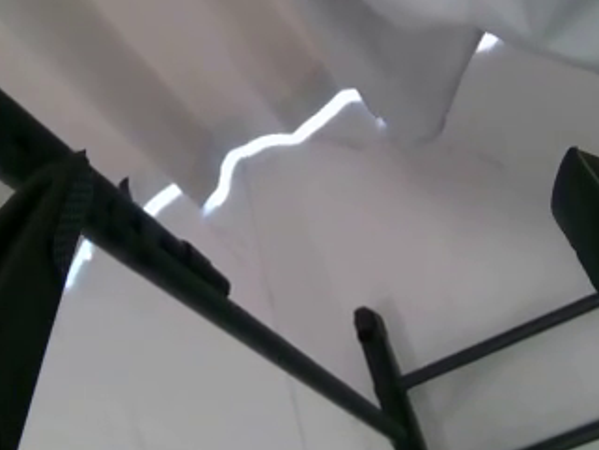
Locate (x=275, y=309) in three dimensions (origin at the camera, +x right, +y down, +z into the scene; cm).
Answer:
(-4.2, 14.2, 103.9)

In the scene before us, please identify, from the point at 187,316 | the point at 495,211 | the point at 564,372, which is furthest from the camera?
the point at 187,316

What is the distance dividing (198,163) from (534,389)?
715 millimetres

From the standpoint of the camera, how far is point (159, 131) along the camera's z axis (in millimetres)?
1107

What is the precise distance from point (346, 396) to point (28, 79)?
73.8 centimetres

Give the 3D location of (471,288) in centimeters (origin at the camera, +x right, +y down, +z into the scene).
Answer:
(24.6, 9.1, 88.7)

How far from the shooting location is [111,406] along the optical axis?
1.107 metres

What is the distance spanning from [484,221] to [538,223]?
77mm

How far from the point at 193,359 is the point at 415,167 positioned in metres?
0.511

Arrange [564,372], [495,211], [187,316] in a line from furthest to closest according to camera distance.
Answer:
[187,316], [495,211], [564,372]

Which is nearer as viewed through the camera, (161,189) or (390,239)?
(390,239)

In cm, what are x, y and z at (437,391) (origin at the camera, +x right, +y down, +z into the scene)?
(18.5, 22.3, 83.9)

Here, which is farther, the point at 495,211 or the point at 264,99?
the point at 264,99

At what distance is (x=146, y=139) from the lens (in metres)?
1.098

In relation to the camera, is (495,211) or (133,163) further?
(133,163)

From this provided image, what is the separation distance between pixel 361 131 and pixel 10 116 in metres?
0.852

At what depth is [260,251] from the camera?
43.98 inches

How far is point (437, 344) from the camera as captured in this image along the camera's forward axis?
87.2cm

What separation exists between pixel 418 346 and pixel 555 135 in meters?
0.388

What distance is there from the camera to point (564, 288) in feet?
2.697

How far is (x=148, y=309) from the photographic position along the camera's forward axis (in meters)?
1.186

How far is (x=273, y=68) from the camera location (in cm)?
109.1

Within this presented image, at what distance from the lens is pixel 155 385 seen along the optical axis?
1083 mm
